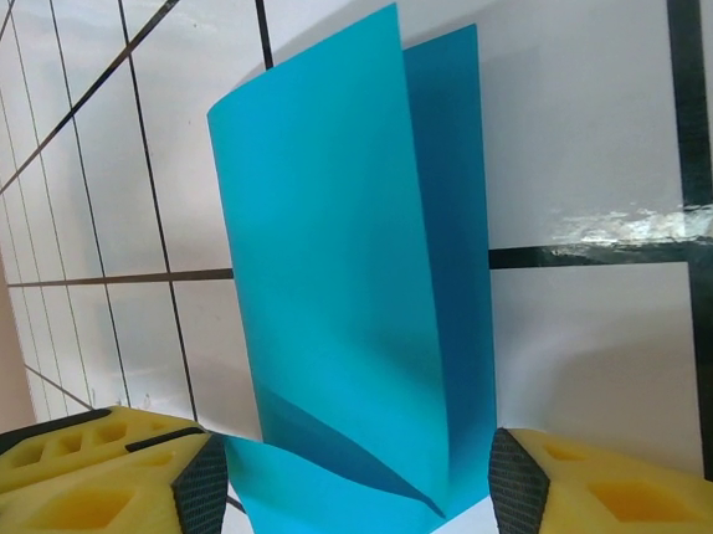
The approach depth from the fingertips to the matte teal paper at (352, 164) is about 0.039 meters.
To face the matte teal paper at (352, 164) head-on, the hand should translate 0.001 meters to the left and 0.046 meters up.
